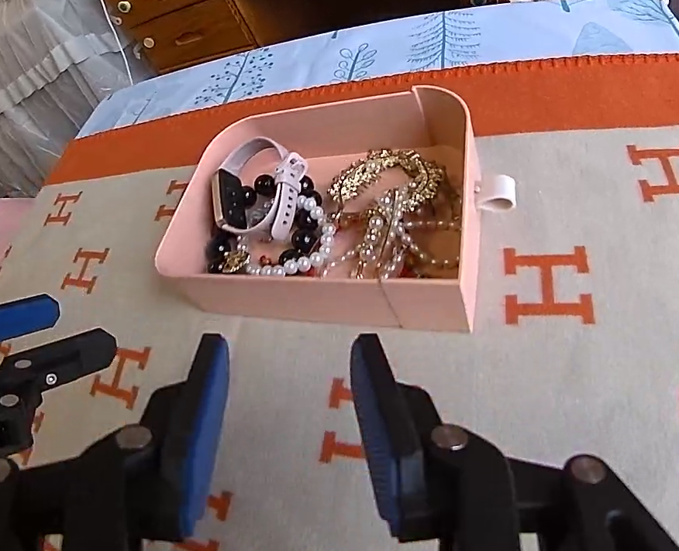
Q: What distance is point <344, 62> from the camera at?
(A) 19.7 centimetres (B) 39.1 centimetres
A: B
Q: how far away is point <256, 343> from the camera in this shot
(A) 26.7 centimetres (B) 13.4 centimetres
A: A
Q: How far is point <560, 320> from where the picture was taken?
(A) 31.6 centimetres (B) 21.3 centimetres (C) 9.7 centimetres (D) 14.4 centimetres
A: B
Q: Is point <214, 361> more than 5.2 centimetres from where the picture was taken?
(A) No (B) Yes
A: B
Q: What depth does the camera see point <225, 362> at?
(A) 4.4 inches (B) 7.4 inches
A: A
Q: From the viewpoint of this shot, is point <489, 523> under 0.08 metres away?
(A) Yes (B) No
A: A
